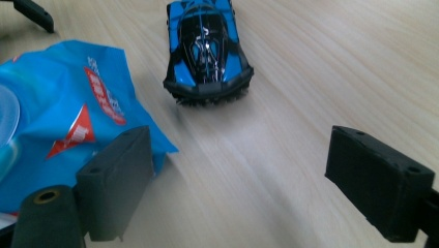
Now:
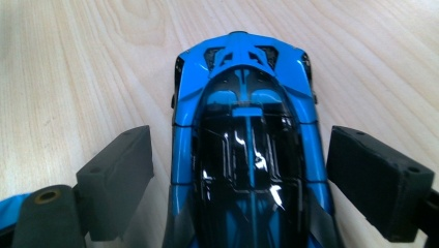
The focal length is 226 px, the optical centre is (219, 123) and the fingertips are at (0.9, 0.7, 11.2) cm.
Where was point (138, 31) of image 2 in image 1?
[143, 6]
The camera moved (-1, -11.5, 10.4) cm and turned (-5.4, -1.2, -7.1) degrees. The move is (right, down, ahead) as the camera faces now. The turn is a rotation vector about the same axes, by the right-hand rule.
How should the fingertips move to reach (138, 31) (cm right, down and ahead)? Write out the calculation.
In image 1: (143, 6)
Lens distortion: small
With the camera's turn undone = (143, 6) rotated by (5.4, 1.2, 7.1) degrees = (161, -30)
Parallax in y = -30 - 31 = -61 px
Pixels from centre = -30 - 123 = -153 px
Depth = (focal length * move down - pixels from centre * move ahead) / parallax = (226 * (-11.5) - (-153) * 10.4) / (-61) = (-2599 - (-1591.2)) / (-61) = -1007.8 / (-61) = 16.5 cm
Right of the camera = (x - centre x) * depth / focal length = (138 - 219) * 16.5 / 226 = -5.9 cm
Down from the camera = (y - centre y) * depth / focal length = (31 - 123) * 16.5 / 226 = -6.7 cm
Offset = (right, down, depth) - fingertips = (-5.9, -6.7, 16.5) - (0.9, 0.7, 11.2) = (-6.8, -7.4, 5.3) cm
Between the fingers? no
